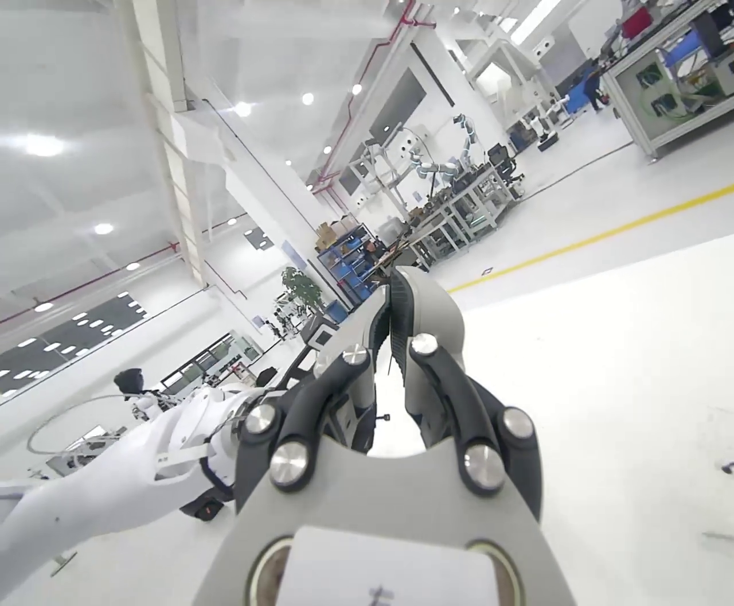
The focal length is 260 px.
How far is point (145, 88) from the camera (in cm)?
404.3
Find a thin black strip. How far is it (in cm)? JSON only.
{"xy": [414, 47], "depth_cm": 578.7}
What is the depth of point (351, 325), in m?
0.100
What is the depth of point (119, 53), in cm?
358.7
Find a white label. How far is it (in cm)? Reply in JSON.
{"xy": [332, 567], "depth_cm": 4.6}
